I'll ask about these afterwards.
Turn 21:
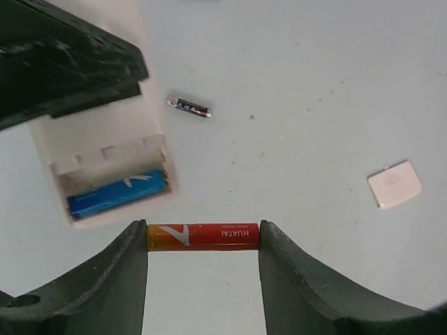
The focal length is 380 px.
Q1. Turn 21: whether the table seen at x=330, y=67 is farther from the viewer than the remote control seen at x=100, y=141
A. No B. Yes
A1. B

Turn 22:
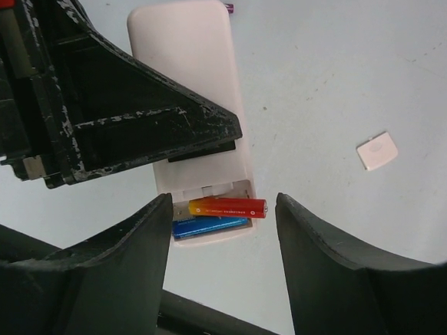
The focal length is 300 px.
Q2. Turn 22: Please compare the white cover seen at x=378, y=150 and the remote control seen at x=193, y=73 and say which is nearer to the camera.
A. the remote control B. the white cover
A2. A

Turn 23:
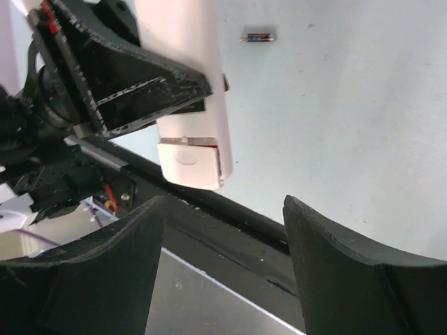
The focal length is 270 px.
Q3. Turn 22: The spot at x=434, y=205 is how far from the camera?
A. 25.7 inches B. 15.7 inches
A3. B

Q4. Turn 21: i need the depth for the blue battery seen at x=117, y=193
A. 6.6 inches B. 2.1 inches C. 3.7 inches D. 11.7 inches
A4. A

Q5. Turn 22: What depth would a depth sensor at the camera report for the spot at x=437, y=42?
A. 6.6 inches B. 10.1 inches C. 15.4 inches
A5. C

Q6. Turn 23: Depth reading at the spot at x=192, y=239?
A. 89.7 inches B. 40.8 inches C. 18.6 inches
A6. C

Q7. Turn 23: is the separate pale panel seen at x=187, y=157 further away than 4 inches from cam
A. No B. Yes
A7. B

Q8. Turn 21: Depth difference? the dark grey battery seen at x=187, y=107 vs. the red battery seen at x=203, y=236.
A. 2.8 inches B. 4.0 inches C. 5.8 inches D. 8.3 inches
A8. D

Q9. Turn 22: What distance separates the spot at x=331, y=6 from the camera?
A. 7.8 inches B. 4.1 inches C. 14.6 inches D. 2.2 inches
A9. C

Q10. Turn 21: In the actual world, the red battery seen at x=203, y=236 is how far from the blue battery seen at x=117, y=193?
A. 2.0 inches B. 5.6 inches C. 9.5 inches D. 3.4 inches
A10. A

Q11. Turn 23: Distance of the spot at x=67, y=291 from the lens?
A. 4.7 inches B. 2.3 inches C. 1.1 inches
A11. B

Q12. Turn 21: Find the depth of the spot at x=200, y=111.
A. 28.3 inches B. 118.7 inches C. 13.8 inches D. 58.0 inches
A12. C

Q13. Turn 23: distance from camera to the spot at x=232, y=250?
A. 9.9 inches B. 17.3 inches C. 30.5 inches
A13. B

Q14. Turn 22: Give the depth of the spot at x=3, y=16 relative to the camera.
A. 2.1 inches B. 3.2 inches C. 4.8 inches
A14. C

